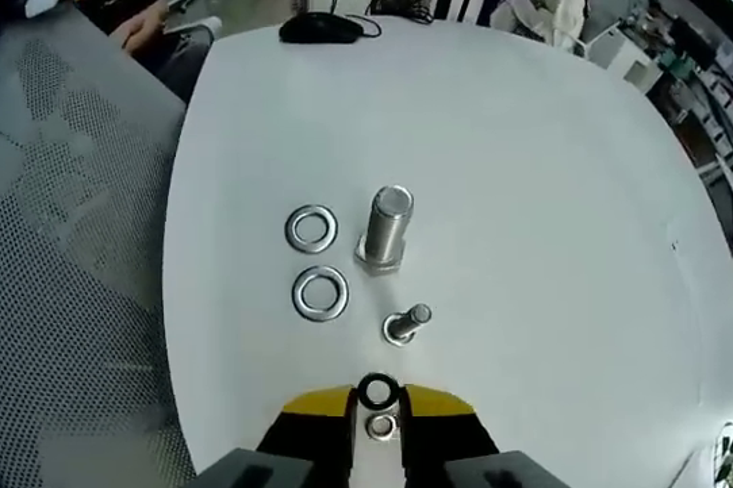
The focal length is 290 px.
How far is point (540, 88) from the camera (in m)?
0.303
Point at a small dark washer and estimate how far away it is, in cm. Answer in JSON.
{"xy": [377, 391], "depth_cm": 16.1}
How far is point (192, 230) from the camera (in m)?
0.187
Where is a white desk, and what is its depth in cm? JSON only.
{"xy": [524, 184], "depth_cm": 22.7}
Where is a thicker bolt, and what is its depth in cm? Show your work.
Pixel: (386, 230)
Endpoints: (368, 225), (404, 233)
Apparent span = sqrt((404 - 368)^2 + (233 - 225)^2) = 37 px
Real span ≈ 1.9 cm
Depth = focal length * real span / apparent span = 290 * 1.9 / 37 = 14.9 cm
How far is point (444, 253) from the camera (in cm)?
19.6
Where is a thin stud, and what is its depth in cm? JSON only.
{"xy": [407, 323], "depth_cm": 13.1}
